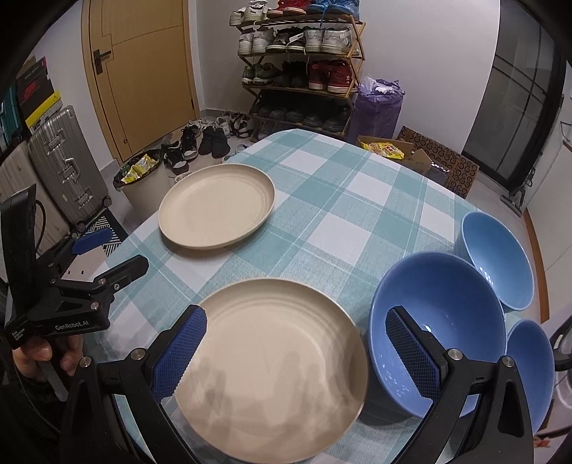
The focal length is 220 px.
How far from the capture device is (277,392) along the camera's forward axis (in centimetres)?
18.7

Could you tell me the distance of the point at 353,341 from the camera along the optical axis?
20.4 cm

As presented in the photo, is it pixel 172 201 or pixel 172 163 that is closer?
pixel 172 201

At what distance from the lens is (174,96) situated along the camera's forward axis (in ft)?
4.506

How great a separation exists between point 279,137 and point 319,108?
0.759 metres

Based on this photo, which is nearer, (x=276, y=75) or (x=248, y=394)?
(x=248, y=394)

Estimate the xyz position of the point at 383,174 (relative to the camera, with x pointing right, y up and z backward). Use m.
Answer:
(0.189, 0.159, -0.432)

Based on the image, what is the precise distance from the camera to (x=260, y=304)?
0.241m

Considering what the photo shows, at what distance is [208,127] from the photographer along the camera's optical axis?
4.260ft

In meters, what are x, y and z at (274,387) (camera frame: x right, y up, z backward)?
(-0.023, -0.143, -0.191)

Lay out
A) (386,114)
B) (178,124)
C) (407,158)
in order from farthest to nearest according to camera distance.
(178,124) > (407,158) > (386,114)

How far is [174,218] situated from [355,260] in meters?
0.292

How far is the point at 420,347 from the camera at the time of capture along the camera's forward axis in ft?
0.236

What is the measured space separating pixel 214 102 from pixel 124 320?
2073 millimetres

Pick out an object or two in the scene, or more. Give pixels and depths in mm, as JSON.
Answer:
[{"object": "blue bowls", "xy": [438, 314], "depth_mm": 220}, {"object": "table", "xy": [343, 214], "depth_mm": 349}]

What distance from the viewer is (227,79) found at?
1.355 m

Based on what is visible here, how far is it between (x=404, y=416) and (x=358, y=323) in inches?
5.26

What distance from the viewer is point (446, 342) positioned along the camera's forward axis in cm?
20.3
